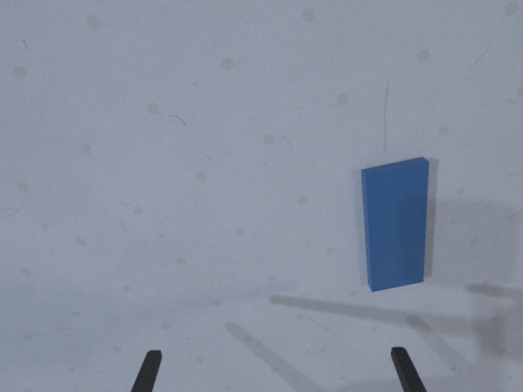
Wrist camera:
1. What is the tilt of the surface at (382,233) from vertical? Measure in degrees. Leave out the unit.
90
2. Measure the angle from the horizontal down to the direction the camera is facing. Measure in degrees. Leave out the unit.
62
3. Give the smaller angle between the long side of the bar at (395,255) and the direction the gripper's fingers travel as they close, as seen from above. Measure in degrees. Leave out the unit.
81
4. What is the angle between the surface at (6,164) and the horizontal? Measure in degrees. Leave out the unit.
0
